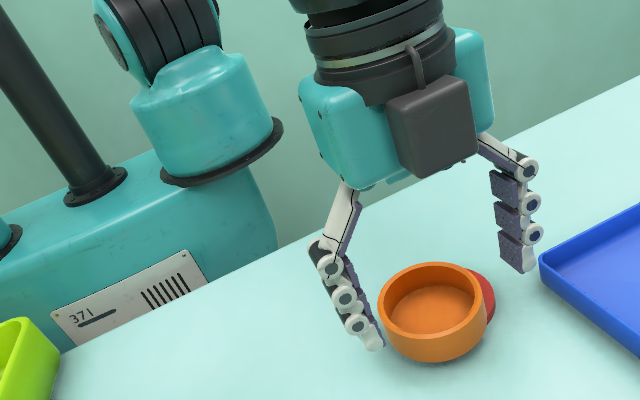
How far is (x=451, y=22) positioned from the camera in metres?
1.030

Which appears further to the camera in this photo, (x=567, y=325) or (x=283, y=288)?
(x=283, y=288)

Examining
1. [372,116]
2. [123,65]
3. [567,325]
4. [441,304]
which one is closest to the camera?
[372,116]

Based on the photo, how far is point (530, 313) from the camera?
0.350m

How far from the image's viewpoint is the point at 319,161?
1.073m

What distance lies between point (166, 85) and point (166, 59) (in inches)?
1.07

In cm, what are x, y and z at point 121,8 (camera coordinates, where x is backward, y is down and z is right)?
(-45.0, -18.9, -19.5)

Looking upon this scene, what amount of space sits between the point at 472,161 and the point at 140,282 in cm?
42.9

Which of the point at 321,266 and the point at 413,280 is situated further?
the point at 413,280

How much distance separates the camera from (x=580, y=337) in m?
0.320

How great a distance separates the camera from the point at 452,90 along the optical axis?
188 mm

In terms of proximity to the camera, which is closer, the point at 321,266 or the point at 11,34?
the point at 321,266

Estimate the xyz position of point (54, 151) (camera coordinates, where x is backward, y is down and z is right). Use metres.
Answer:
(-0.572, -0.061, -0.332)

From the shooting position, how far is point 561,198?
44.6cm

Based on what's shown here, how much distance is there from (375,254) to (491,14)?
82.8 cm

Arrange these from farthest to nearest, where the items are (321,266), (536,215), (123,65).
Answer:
(123,65) → (536,215) → (321,266)

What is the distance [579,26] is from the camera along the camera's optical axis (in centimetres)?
113.6

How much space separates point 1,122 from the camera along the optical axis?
33.24 inches

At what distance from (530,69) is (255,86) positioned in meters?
0.866

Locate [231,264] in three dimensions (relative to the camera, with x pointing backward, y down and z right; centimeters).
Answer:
(-60.0, 8.5, -11.6)

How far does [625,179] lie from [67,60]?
0.884 meters

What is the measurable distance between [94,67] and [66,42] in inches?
2.33

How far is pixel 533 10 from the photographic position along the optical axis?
3.542ft
